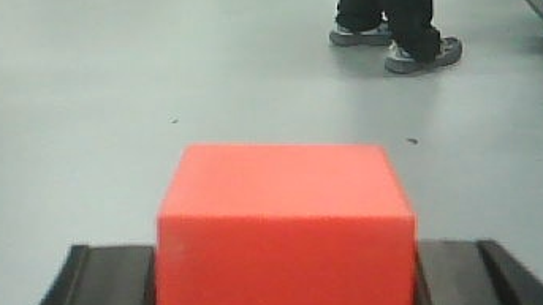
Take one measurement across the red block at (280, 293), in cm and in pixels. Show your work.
Actual size ≈ 3.3 cm
Edge pixels: (157, 293), (412, 293)
Size in the image = 412 − 157 = 255 px
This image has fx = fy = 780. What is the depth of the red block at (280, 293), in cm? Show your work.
Distance = focal length × actual size / size in the image = 780 × 3.3 / 255 = 10.1 cm
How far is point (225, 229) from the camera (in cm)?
9.9
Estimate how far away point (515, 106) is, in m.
2.306
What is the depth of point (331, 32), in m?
2.817
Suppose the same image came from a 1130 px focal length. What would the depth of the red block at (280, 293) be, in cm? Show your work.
Distance = focal length × actual size / size in the image = 1130 × 3.3 / 255 = 14.6 cm
